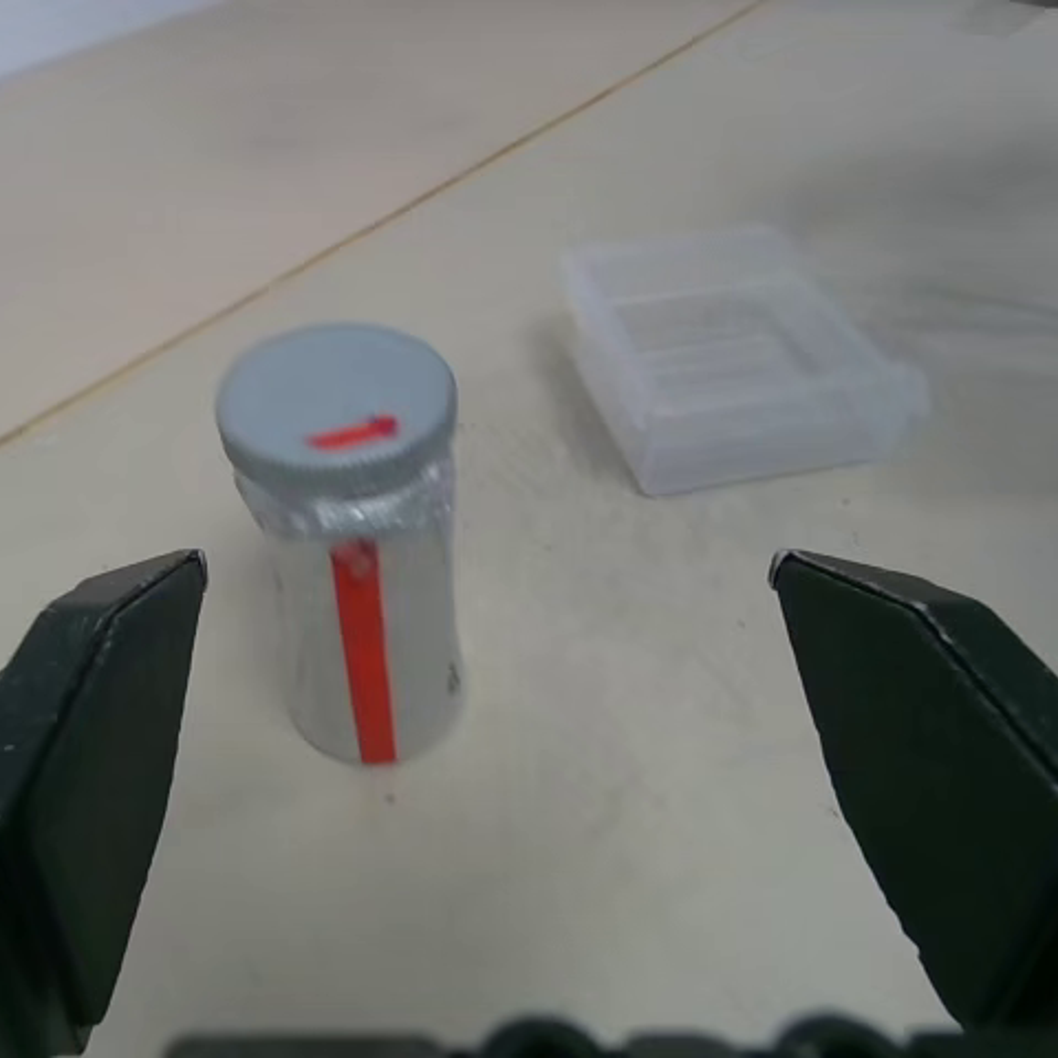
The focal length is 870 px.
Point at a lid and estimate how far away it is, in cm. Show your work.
Pixel: (338, 408)
Endpoints: (217, 409), (455, 409)
Apparent size = 455 - 217 = 238 px
True size: about 4.6 cm
Depth = focal length * true size / apparent size = 870 * 4.6 / 238 = 16.8 cm
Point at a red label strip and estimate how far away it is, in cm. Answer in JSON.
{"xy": [353, 560], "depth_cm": 17.8}
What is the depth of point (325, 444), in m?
0.16
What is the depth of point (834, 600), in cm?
9.2
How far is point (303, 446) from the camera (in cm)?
16.3
